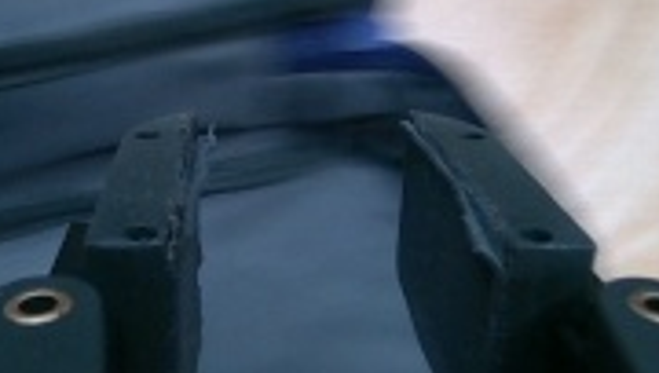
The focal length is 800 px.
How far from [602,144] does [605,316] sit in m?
0.165

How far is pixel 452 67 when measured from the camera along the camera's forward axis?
0.238 m

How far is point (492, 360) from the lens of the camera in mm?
81

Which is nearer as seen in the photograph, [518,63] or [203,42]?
[203,42]

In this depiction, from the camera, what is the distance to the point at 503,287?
0.254 feet

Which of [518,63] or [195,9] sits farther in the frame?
[518,63]

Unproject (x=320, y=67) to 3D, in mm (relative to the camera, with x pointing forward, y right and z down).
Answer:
(217, -3, -33)

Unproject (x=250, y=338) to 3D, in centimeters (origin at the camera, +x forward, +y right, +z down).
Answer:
(18.3, -1.8, 3.4)

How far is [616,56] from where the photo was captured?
249 mm

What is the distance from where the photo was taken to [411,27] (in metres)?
0.248

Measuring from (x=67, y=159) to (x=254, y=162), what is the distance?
4.8 centimetres

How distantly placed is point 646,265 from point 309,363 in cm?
8.9

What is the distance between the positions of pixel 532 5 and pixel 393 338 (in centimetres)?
12.7

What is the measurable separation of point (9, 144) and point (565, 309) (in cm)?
15.0

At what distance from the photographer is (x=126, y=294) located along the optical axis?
0.074 m

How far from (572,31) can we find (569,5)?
0.012 metres

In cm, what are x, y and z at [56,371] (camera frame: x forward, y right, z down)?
(6.1, -2.1, 1.5)

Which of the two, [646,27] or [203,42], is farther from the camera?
[646,27]

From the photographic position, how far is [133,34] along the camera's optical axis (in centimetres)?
19.0

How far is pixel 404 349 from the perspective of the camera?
0.611 ft

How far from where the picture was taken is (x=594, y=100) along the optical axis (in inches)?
9.37
